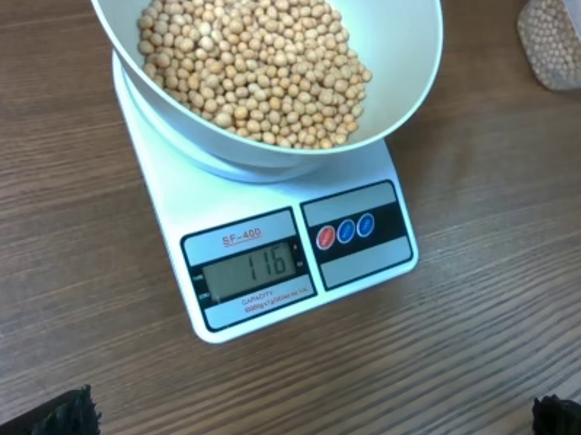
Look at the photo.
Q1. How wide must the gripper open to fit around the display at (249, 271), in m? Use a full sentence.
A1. The span of the display at (249, 271) from edge to edge is 0.020 metres.

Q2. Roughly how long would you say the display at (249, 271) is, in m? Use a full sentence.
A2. The true length of the display at (249, 271), not its pixel size, is 0.052 metres.

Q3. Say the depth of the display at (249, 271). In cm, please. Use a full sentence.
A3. From the lens, the display at (249, 271) is about 26.9 centimetres away.

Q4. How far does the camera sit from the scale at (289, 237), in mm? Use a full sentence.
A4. The scale at (289, 237) is at a depth of 279 millimetres.

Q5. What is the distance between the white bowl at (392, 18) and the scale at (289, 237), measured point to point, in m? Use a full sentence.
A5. The distance of the white bowl at (392, 18) from the scale at (289, 237) is about 0.138 metres.

